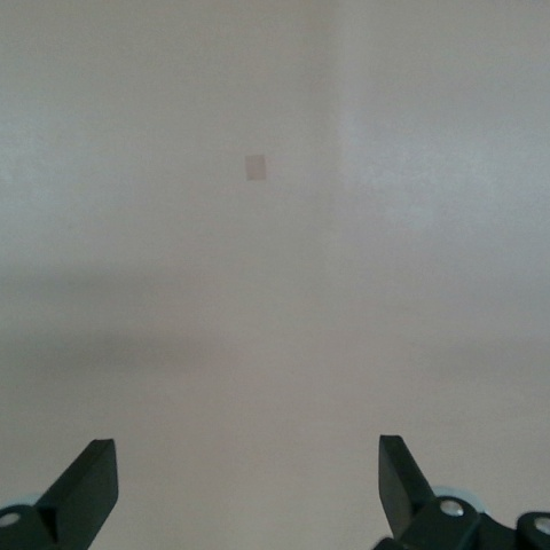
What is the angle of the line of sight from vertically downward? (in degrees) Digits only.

8

